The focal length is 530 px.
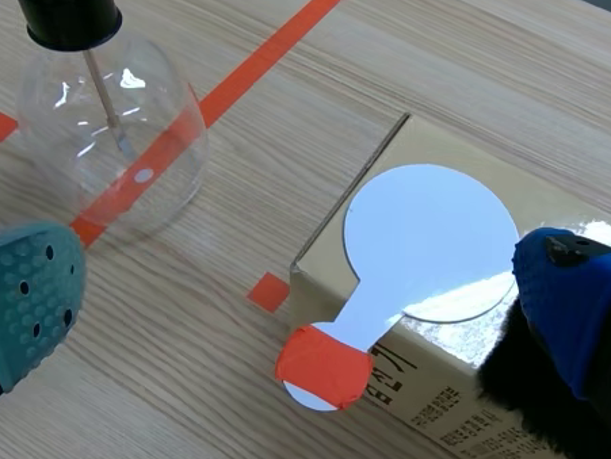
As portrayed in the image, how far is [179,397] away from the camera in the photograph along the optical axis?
0.280 m

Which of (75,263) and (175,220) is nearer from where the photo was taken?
(75,263)

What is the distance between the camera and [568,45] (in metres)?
0.422

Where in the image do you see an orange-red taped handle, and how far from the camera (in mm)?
(325, 367), 179 mm

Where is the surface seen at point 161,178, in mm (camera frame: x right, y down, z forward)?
(-78, -28, 296)

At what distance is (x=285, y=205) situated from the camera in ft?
1.116

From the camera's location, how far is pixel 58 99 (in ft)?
0.854

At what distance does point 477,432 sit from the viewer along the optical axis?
0.683 feet

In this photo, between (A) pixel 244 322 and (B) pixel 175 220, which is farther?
(B) pixel 175 220

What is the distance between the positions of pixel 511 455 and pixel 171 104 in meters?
0.230

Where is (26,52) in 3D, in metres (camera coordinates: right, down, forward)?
(-0.209, -0.133, 0.412)

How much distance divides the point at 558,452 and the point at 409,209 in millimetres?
102

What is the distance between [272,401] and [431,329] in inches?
4.86

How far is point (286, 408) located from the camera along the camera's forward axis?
27.7cm

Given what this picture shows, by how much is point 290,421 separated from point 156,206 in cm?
14.1

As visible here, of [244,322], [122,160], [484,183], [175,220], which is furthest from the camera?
[175,220]

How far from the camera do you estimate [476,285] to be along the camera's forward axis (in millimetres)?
194

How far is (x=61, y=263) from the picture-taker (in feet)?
0.346
